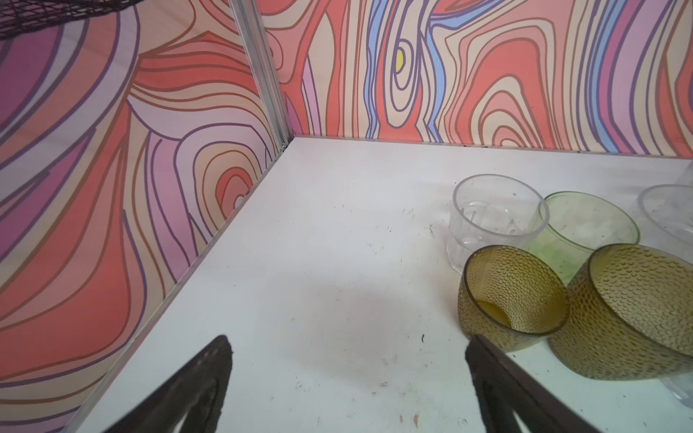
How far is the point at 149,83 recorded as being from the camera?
0.314m

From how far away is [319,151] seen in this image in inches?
19.75

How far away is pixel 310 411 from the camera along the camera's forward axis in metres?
0.218

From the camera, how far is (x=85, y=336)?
0.278 meters

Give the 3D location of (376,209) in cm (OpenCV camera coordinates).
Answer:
(4.3, -0.5, 37.7)

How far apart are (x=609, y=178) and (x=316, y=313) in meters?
0.462

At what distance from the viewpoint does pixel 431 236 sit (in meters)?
0.330

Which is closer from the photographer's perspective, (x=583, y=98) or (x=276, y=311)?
(x=276, y=311)

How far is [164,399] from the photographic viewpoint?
66 millimetres

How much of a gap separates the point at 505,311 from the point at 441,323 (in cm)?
6.6

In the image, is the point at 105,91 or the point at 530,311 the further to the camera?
the point at 105,91

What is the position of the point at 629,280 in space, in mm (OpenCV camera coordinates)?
(228, 51, 197)

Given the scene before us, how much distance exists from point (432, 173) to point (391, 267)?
0.632 feet

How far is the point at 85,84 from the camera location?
0.256 metres

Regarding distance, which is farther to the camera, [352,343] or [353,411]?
[352,343]

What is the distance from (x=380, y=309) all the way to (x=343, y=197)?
0.609 ft

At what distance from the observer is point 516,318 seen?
0.238m

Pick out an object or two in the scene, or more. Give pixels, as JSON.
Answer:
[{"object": "clear short glass", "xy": [495, 217]}, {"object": "olive glass", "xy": [637, 311]}, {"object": "amber glass", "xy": [511, 296]}]
